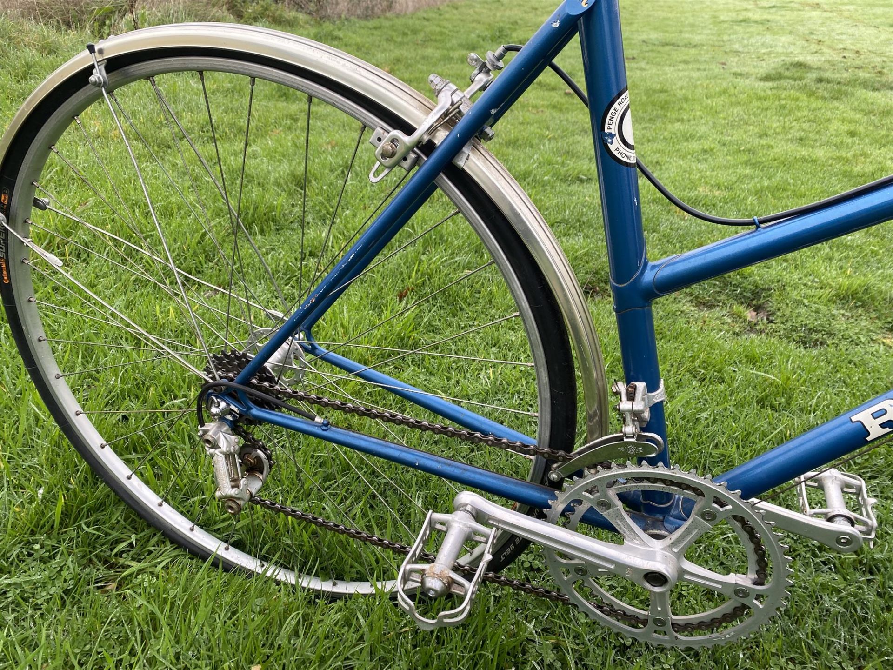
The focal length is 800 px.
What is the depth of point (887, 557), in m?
0.828
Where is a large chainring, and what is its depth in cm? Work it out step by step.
Pixel: (689, 545)
Edge pixels: (547, 518), (786, 593)
Apparent size = √((786 - 547)² + (593 - 518)²) = 250 px
Real size ≈ 20.8 cm
Depth = focal length · real size / apparent size = 800 · 20.8 / 250 = 66.6 cm
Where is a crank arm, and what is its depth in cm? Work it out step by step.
Pixel: (578, 543)
Edge pixels: (455, 500), (676, 579)
Apparent size = √((676 - 455)² + (579 - 500)²) = 235 px
Real size ≈ 19.2 cm
Depth = focal length · real size / apparent size = 800 · 19.2 / 235 = 65.4 cm
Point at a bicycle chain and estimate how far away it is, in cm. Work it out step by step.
Pixel: (472, 437)
Edge pixels: (218, 374), (745, 611)
Apparent size = √((745 - 218)² + (611 - 374)²) = 578 px
Real size ≈ 52.9 cm
Depth = focal length · real size / apparent size = 800 · 52.9 / 578 = 73.2 cm
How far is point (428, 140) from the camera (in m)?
0.611
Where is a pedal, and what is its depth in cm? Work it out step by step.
Pixel: (443, 567)
Edge pixels: (418, 625), (469, 511)
Apparent size = √((469 - 418)² + (625 - 511)²) = 125 px
Real size ≈ 10.4 cm
Depth = focal length · real size / apparent size = 800 · 10.4 / 125 = 66.6 cm
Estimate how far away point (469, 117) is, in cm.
58.7
